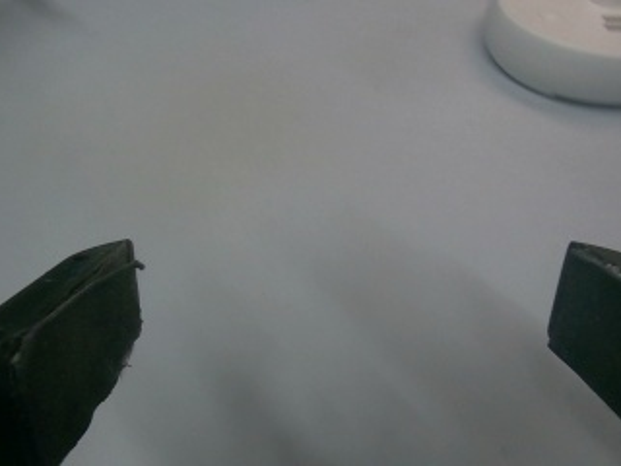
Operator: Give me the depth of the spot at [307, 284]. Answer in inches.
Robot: about 6.5 in
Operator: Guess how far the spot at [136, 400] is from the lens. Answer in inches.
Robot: about 5.5 in
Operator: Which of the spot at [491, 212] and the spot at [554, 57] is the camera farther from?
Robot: the spot at [554, 57]
